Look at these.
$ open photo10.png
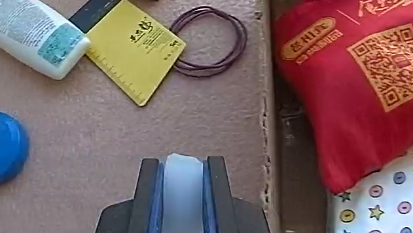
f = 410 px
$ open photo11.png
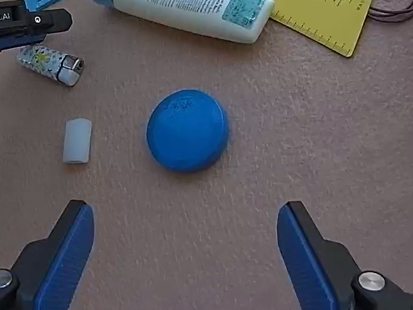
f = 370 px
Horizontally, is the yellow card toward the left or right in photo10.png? left
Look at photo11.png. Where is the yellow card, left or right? right
